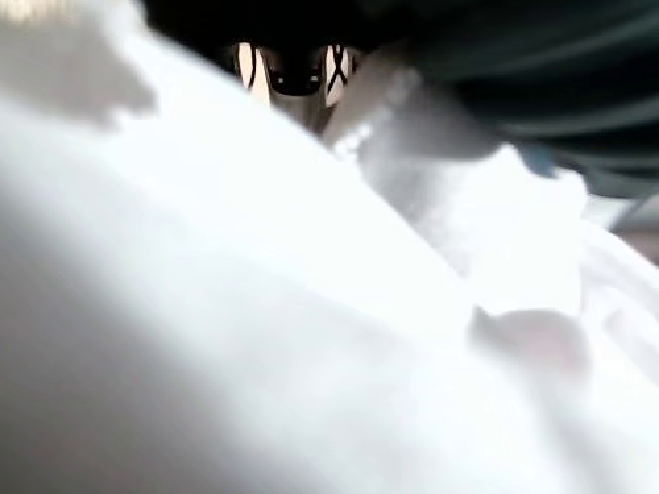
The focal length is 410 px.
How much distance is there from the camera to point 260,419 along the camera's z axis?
5.3cm

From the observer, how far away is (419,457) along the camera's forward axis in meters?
0.06

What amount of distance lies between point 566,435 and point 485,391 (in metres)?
0.01

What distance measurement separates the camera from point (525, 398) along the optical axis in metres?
0.07

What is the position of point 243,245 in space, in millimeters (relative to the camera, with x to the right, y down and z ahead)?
(-14, 0, 64)

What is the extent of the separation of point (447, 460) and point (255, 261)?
40 mm

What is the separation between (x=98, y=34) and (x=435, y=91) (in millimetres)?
68

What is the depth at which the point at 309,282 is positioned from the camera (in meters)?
0.07

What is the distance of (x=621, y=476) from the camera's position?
0.200 ft

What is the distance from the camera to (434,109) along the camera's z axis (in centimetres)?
8.3

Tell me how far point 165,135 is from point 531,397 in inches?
2.92

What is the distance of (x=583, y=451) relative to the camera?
0.06 metres

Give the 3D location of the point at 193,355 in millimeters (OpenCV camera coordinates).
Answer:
(-19, 15, 54)

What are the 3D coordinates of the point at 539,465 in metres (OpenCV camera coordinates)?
(0.031, 0.033, 0.060)

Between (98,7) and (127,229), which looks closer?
(127,229)

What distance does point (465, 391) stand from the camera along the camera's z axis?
0.06 metres

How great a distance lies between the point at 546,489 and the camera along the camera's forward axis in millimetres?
58

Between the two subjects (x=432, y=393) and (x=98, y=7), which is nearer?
(x=432, y=393)

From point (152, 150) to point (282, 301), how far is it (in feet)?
0.11

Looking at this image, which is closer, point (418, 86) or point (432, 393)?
point (432, 393)
